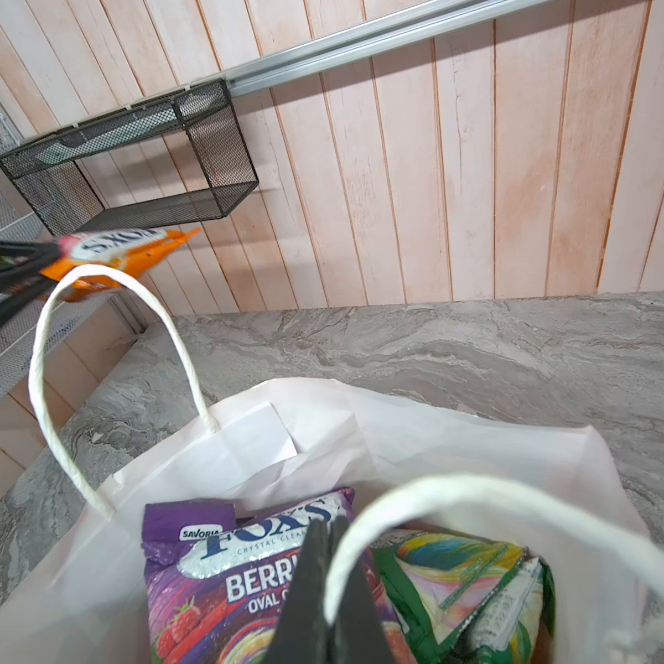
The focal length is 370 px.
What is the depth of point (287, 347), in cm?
65.7
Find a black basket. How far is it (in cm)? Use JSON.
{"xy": [217, 144], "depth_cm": 58.2}
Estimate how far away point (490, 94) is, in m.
0.448
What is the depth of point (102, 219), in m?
0.632
